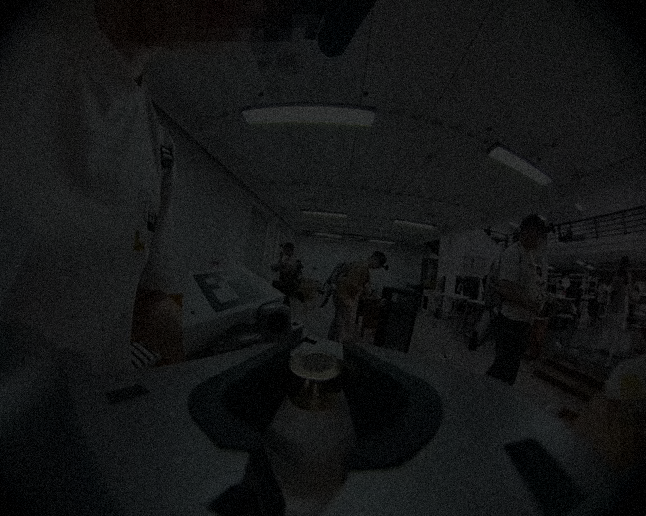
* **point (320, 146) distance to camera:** 221 centimeters
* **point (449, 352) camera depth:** 230 centimeters
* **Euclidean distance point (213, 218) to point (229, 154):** 113 centimeters
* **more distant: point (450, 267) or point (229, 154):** point (450, 267)
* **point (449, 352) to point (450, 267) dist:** 310 centimeters
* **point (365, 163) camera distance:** 249 centimeters
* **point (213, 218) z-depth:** 259 centimeters
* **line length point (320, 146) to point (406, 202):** 222 centimeters
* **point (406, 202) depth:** 339 centimeters
